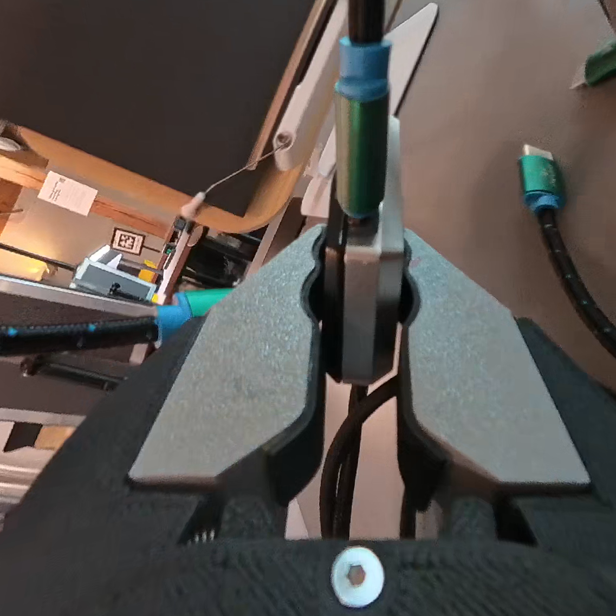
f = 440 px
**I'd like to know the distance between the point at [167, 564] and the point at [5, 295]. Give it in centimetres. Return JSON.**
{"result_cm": 79.5}

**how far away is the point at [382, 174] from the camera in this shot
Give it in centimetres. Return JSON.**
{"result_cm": 8.8}

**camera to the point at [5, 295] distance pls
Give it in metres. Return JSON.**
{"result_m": 0.724}

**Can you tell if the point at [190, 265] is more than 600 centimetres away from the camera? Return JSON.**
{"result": false}

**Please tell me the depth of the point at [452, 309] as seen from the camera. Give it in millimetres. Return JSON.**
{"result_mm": 94}

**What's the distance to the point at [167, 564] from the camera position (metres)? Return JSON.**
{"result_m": 0.056}

